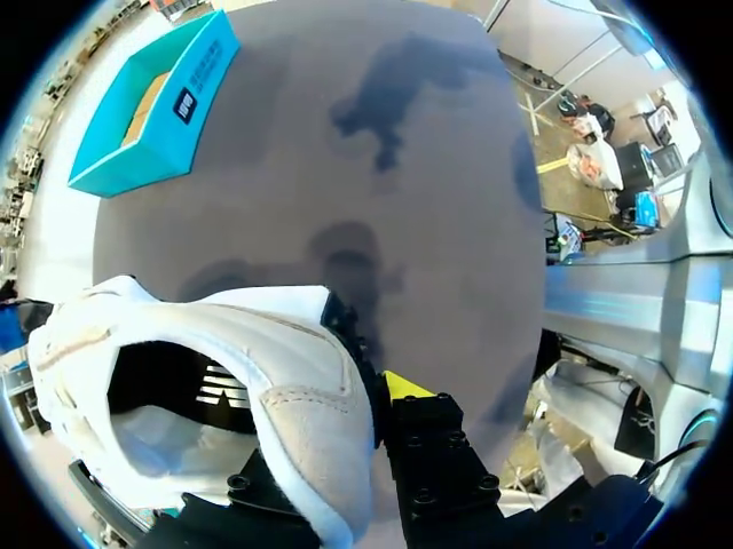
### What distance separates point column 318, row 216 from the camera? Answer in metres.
0.328 metres

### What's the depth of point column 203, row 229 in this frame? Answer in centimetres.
31.4 centimetres

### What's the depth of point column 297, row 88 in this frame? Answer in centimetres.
31.8 centimetres

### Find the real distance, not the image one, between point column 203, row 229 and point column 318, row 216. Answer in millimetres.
190 millimetres

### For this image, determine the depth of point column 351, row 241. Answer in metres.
0.333 metres

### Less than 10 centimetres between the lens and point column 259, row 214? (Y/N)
N

